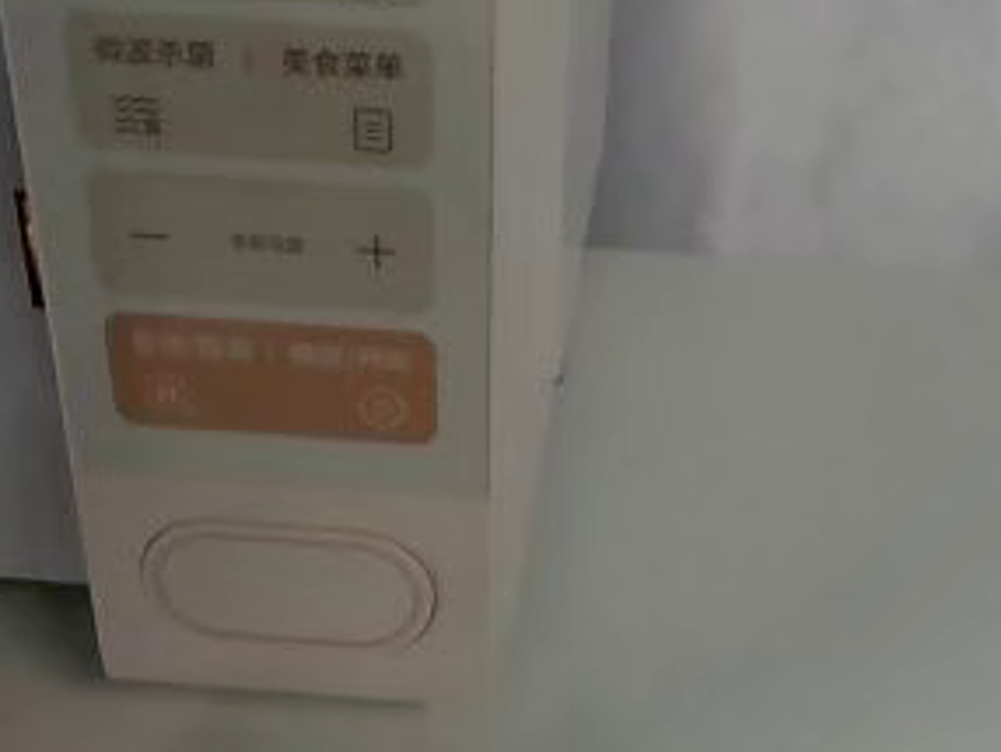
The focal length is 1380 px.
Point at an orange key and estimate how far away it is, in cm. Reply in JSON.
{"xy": [274, 382], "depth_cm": 24.2}
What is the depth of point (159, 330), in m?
0.238
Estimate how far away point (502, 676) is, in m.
0.309
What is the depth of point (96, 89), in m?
0.218
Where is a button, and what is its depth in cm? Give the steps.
Pixel: (281, 578)
Endpoints: (143, 574), (436, 595)
Apparent size = √((436 - 143)² + (595 - 574)²) = 294 px
Physical size ≈ 5.7 cm
Depth = focal length × physical size / apparent size = 1380 × 5.7 / 294 = 26.8 cm
